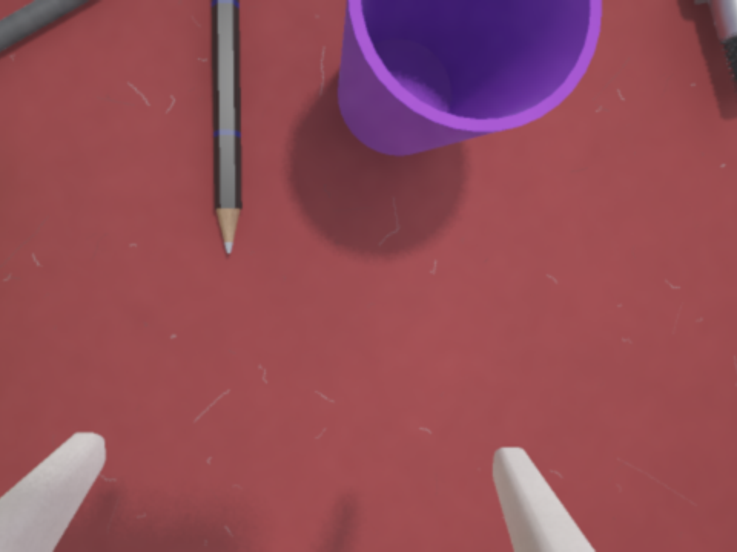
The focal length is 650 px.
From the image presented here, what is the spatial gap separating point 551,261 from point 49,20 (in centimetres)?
20.7

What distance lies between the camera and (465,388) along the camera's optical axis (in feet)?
0.849

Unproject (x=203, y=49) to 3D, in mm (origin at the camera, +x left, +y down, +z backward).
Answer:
(61, -84, -240)

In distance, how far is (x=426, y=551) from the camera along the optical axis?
0.256 metres

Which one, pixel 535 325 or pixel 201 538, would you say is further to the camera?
pixel 535 325

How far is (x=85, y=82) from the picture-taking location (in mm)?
232

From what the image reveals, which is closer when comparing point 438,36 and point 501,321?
point 438,36

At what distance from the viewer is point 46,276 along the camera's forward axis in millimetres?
230

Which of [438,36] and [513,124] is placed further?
[438,36]

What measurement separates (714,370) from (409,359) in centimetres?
13.3

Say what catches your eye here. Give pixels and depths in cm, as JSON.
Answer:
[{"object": "cup", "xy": [458, 66], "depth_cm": 24.4}, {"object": "pencil", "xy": [226, 115], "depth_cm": 23.2}]

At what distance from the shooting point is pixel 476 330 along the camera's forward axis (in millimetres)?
259

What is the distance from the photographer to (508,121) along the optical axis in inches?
6.58

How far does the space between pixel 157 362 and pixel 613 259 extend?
185mm

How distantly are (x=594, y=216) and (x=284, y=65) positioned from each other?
5.43 inches

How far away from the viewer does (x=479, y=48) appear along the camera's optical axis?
0.227 metres

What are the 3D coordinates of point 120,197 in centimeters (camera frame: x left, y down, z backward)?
(9.0, -2.9, -23.4)

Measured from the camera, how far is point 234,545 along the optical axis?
0.794ft
